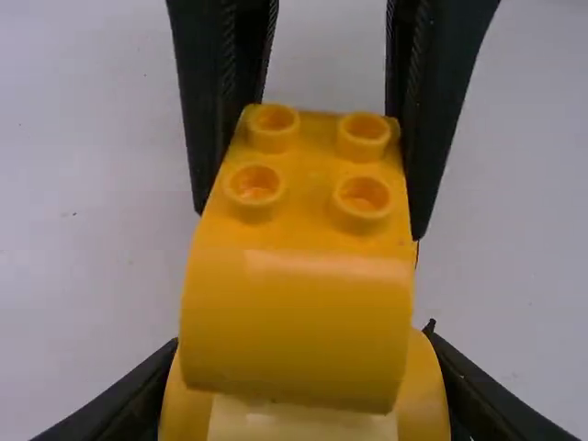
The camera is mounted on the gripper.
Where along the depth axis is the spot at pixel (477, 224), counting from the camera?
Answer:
13.4 cm
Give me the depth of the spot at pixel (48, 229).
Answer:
13.0 cm
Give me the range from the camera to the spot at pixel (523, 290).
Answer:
11.9 cm
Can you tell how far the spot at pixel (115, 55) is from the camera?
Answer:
19.8 cm
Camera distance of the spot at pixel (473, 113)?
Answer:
17.3 cm
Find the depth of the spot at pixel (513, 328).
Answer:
11.2 cm
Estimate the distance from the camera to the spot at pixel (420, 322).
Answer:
11.2 cm
